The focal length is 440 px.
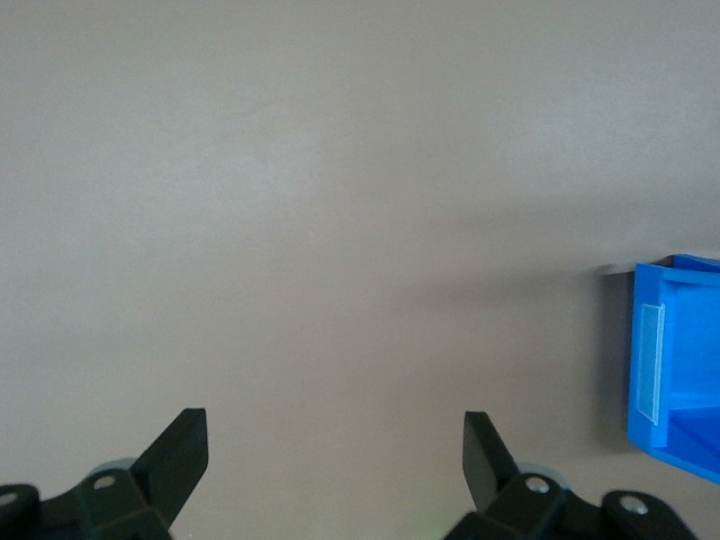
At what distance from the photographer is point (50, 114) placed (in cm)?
55.9

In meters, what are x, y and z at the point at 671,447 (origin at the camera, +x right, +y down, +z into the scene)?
(0.385, 0.215, 0.539)

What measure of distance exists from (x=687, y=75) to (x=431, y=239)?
0.366m

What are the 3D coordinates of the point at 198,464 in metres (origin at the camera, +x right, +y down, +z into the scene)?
(-0.054, 0.063, 0.143)

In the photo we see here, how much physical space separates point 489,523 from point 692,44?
65.8 cm

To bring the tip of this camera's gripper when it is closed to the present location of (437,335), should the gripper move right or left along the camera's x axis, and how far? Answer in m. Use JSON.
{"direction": "right", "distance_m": 0.112}

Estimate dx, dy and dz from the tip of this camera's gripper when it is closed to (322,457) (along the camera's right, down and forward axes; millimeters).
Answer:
(-49, 206, 474)

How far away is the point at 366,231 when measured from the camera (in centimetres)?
57.7

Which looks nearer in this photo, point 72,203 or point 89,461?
point 72,203

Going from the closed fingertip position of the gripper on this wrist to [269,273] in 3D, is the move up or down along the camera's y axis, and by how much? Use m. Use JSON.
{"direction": "up", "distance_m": 0.063}

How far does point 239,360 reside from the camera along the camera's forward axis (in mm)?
616

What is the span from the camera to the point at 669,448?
1.760 feet

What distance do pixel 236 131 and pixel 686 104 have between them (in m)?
0.562

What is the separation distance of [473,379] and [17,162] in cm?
68.0

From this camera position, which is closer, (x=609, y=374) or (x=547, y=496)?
(x=547, y=496)

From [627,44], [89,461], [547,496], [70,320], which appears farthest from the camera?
[89,461]

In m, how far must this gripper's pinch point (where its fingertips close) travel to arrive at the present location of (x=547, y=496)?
0.084

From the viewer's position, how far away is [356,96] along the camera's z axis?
0.544 metres

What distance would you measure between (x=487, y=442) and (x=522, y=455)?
576 mm

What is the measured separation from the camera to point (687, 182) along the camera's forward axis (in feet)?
1.806

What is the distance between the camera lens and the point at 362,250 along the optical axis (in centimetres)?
58.2

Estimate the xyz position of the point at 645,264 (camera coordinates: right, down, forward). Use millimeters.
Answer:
(344, -12, 526)

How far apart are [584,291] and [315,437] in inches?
16.78

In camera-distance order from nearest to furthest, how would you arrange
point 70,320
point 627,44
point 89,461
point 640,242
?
point 627,44, point 640,242, point 70,320, point 89,461

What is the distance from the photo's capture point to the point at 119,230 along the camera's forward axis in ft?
1.921

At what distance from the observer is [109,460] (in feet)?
2.131

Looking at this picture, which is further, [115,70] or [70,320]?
[70,320]
